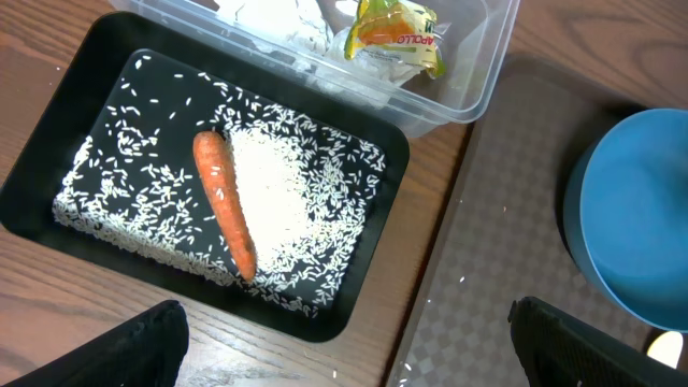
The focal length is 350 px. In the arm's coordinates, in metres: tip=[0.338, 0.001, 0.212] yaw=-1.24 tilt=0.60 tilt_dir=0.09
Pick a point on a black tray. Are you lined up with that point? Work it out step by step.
Black tray: pixel (123, 32)
Spot straight below the gripper: (304, 261)
Error right in the image ≈ -0.156 m
Error up in the image ≈ 0.189 m
Image right, in the arm's axes = (cos(yaw), sin(yaw)) = (cos(-1.24), sin(-1.24)) = (0.325, -0.946)
Image up, in the arm's axes = (-sin(yaw), cos(yaw)) = (0.946, 0.325)
Move = error right × image right + error up × image up = -0.156 × (0.325, -0.946) + 0.189 × (0.946, 0.325) = (0.128, 0.209) m
New position = tip + move = (0.338, 0.001) + (0.128, 0.209) = (0.466, 0.210) m
Distance to move = √(0.128² + 0.209²) = 0.245 m
Lined up (within 0.02 m)? 0.245 ≥ 0.02, so no
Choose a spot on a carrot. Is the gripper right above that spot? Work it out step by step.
Carrot: pixel (211, 151)
Spot straight below the gripper: (304, 261)
Error right in the image ≈ -0.079 m
Error up in the image ≈ 0.090 m
Image right, in the arm's axes = (cos(yaw), sin(yaw)) = (cos(-1.24), sin(-1.24)) = (0.325, -0.946)
Image up, in the arm's axes = (-sin(yaw), cos(yaw)) = (0.946, 0.325)
Move = error right × image right + error up × image up = -0.079 × (0.325, -0.946) + 0.090 × (0.946, 0.325) = (0.059, 0.104) m
New position = tip + move = (0.338, 0.001) + (0.059, 0.104) = (0.397, 0.105) m
Distance to move = √(0.059² + 0.104²) = 0.120 m
Lined up (within 0.02 m)? 0.120 ≥ 0.02, so no
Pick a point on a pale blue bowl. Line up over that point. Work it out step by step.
Pale blue bowl: pixel (627, 189)
Spot straight below the gripper: (304, 261)
Error right in the image ≈ 0.331 m
Error up in the image ≈ 0.072 m
Image right, in the arm's axes = (cos(yaw), sin(yaw)) = (cos(-1.24), sin(-1.24)) = (0.325, -0.946)
Image up, in the arm's axes = (-sin(yaw), cos(yaw)) = (0.946, 0.325)
Move = error right × image right + error up × image up = 0.331 × (0.325, -0.946) + 0.072 × (0.946, 0.325) = (0.176, -0.290) m
New position = tip + move = (0.338, 0.001) + (0.176, -0.290) = (0.514, -0.289) m
Distance to move = √(0.176² + (-0.290)²) = 0.339 m
Lined up before moving (within 0.02 m)? 0.339 ≥ 0.02, so no
